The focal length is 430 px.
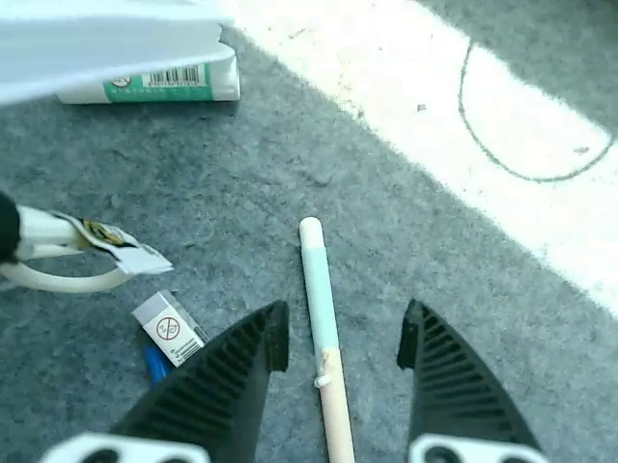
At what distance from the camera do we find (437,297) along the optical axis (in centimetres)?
22.1

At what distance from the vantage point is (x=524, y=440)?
78 millimetres

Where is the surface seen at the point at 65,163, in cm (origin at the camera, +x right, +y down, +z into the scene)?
(-12.1, -3.2, 20.7)

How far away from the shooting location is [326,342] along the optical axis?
0.685ft

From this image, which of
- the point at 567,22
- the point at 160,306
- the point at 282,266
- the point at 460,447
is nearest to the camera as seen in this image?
the point at 460,447

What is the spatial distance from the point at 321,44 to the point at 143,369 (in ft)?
0.60

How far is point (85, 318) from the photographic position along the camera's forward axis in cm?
20.3

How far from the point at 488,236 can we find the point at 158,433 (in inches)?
7.51

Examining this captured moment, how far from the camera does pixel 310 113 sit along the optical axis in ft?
0.72

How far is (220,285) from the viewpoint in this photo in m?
0.21

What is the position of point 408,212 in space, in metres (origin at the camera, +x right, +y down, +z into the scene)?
(0.046, -0.010, 0.222)

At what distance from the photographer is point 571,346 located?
0.23 meters

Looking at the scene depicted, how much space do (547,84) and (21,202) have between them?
271 mm

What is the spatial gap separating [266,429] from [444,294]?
0.11 metres

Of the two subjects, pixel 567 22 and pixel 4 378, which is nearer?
pixel 4 378

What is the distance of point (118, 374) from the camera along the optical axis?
0.20 m

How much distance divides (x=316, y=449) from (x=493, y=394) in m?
0.14

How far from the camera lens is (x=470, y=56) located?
0.23 m

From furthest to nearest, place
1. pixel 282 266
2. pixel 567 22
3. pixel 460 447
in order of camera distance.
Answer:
pixel 567 22
pixel 282 266
pixel 460 447

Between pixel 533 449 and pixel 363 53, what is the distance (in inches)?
7.86

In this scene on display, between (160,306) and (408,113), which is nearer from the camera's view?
(160,306)

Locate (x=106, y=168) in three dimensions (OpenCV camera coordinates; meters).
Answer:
(-0.102, -0.030, 0.209)
